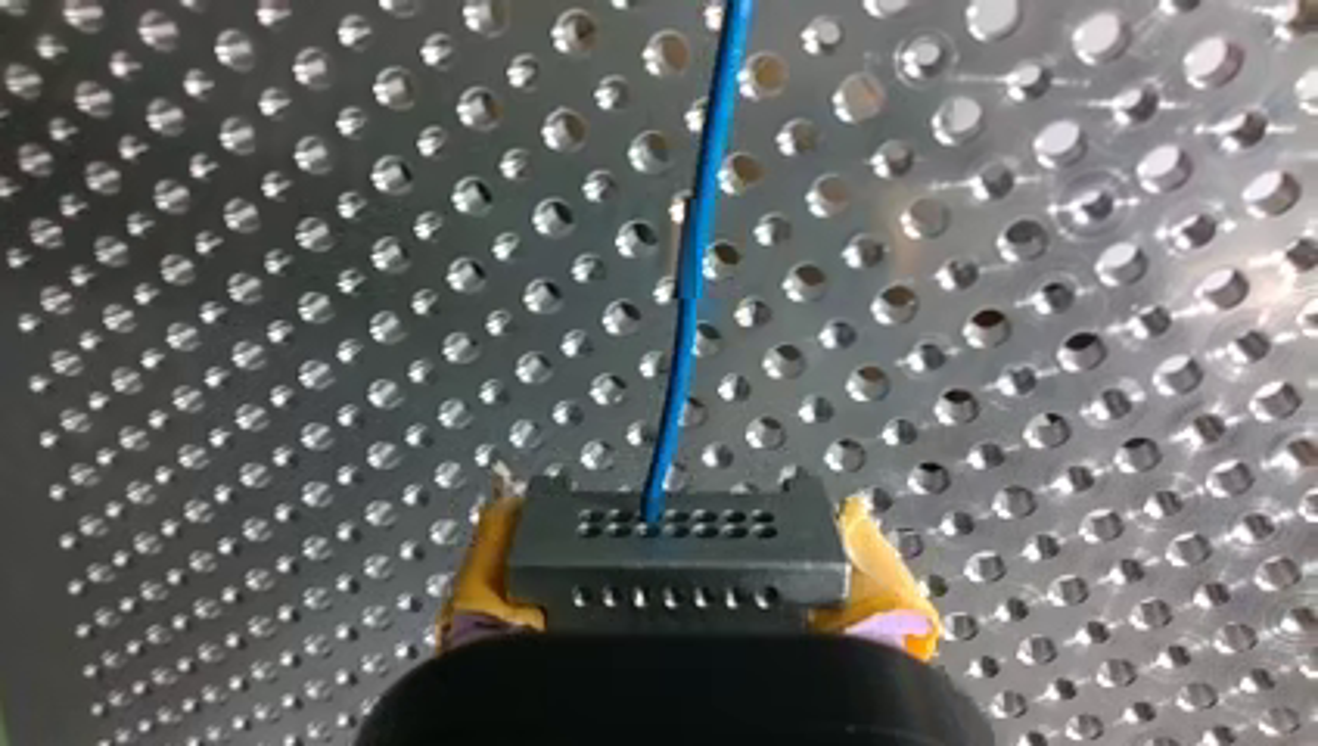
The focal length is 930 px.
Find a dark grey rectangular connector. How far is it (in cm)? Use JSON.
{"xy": [735, 567], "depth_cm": 11.2}
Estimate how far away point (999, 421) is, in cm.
21.4
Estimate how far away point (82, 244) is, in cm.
25.2
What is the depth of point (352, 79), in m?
0.213
